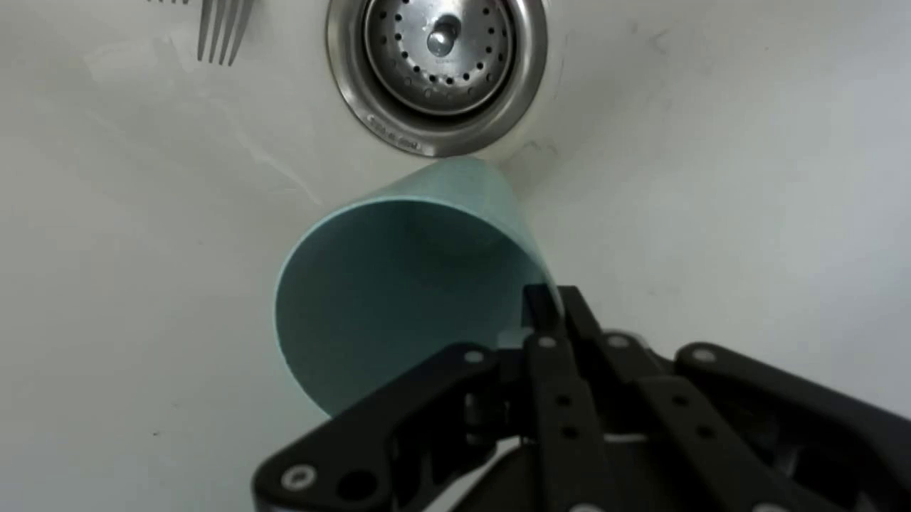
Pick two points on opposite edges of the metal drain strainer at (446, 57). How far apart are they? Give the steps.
True size: about 8.0 cm
Edge pixels: (368, 57), (513, 57)
Size in the image = 513 - 368 = 145 px
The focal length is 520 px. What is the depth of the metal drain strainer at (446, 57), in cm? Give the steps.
Distance from the camera = focal length * true size / size in the image = 520 * 8.0 / 145 = 28.7 cm
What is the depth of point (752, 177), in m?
0.287
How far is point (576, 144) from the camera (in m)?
0.293
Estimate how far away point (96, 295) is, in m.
0.310
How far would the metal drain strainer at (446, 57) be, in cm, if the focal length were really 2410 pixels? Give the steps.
Distance from the camera = focal length * true size / size in the image = 2410 * 8.0 / 145 = 133.0 cm
